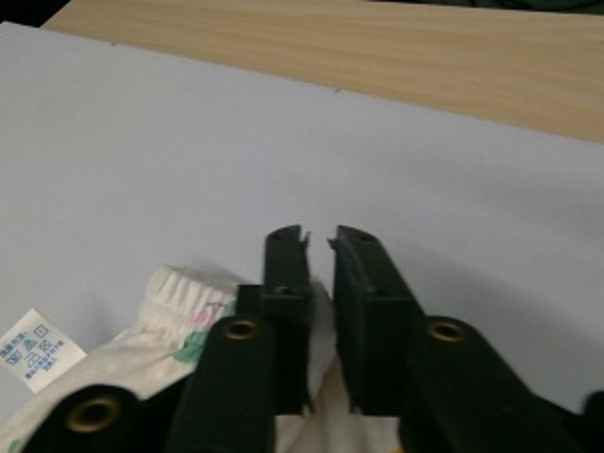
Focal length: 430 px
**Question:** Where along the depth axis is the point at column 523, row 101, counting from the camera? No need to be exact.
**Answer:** 20 cm

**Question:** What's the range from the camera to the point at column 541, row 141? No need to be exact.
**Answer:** 16 cm

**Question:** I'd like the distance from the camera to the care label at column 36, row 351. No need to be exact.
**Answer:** 15 cm

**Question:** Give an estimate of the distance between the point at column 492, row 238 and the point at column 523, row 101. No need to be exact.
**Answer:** 9 cm

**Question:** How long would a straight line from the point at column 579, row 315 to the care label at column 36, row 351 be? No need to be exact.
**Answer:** 18 cm

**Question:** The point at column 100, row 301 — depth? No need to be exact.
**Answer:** 18 cm

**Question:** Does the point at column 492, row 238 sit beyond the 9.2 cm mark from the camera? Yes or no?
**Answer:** yes

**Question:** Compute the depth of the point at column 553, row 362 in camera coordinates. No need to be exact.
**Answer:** 12 cm

